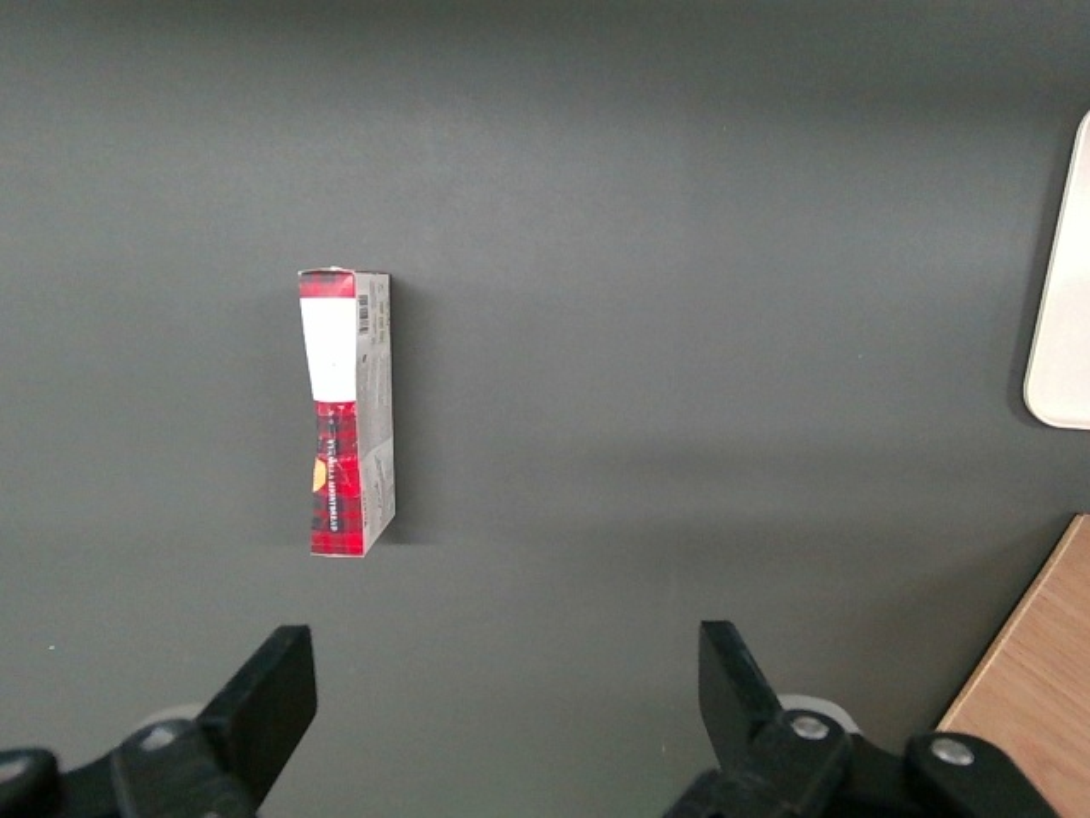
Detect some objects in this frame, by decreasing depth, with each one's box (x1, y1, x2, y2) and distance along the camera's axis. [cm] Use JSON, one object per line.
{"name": "wooden board", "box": [938, 515, 1090, 818], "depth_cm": 51.7}
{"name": "red and white box", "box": [300, 268, 395, 557], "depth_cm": 43.3}

